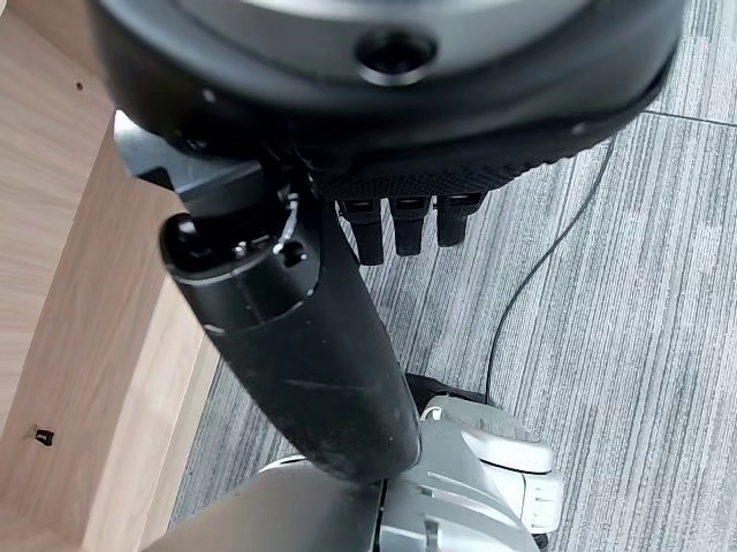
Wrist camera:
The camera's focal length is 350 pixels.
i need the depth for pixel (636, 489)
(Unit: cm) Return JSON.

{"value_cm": 51.2}

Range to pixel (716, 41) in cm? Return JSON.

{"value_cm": 58.4}

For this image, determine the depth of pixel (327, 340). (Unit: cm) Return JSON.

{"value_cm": 8.4}

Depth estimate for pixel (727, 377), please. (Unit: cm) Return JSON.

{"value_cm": 51.1}

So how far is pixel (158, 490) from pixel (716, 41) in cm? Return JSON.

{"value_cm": 120.5}

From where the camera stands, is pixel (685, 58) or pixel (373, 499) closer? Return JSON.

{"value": "pixel (373, 499)"}

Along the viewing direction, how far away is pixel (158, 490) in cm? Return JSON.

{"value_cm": 56.2}

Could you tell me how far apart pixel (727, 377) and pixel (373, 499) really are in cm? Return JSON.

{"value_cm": 65.7}

